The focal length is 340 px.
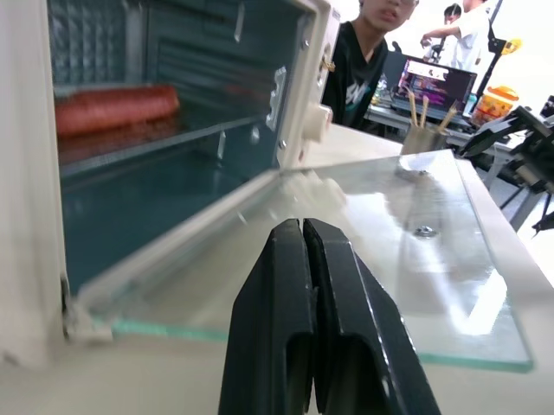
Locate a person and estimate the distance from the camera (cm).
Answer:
(371, 52), 104.7 cm

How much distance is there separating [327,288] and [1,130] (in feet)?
0.356

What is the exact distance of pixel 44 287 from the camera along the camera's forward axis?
13.3 cm

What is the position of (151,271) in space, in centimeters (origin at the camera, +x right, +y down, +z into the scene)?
(-7.4, 3.7, 19.9)

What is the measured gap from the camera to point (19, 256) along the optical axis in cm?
12.3

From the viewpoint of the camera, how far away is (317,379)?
0.211ft

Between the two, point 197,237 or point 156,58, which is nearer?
point 197,237

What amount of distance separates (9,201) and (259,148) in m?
0.307

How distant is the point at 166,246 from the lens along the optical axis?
0.703 feet

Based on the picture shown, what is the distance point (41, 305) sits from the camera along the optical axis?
0.136 m

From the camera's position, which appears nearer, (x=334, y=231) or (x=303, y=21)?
(x=334, y=231)

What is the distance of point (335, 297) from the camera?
0.062 metres

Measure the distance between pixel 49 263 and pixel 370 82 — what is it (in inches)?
44.74

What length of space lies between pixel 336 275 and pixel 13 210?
113 millimetres

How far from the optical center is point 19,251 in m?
0.122

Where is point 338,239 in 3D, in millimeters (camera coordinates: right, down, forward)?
(14, 7, 79)

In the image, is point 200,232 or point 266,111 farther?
point 266,111

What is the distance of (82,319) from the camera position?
6.08 inches
